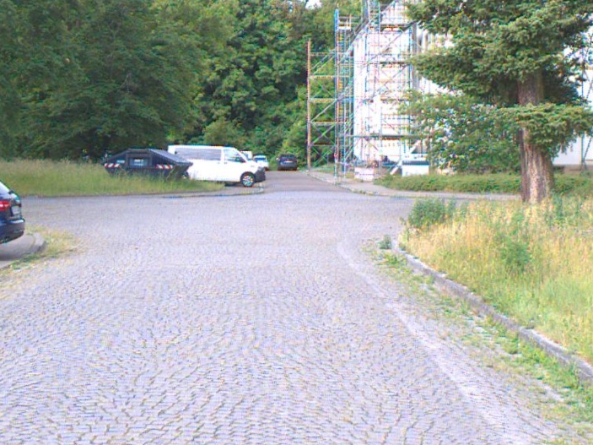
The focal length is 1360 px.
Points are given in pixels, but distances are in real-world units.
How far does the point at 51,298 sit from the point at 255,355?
17.2 ft

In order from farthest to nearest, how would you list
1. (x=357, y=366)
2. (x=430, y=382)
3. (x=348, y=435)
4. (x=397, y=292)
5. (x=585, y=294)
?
(x=397, y=292) → (x=585, y=294) → (x=357, y=366) → (x=430, y=382) → (x=348, y=435)

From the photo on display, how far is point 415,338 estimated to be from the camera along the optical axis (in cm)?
1213

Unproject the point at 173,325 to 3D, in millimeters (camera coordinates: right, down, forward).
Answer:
(-1115, 890, 12409)

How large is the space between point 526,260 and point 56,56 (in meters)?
57.7

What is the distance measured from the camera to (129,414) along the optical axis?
807cm

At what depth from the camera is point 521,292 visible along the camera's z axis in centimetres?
1397

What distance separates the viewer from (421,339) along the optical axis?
12110mm

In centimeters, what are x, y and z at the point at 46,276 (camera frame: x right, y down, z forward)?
(-338, 69, 1845)

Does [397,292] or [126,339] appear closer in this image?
[126,339]

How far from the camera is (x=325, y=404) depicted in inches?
343

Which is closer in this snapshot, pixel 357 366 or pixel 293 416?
pixel 293 416

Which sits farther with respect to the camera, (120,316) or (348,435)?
(120,316)

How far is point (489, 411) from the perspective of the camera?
8864 mm

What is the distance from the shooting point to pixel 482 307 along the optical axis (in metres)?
14.6

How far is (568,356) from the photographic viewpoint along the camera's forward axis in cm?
1071

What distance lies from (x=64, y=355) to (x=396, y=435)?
3.54m

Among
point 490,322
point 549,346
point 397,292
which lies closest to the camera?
point 549,346

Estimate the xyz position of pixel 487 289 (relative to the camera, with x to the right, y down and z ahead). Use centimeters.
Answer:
(212, 70, 1519)

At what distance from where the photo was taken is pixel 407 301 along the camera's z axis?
15.4m

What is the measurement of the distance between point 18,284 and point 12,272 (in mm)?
2515

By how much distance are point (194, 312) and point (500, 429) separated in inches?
229

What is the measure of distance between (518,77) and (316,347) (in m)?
17.7
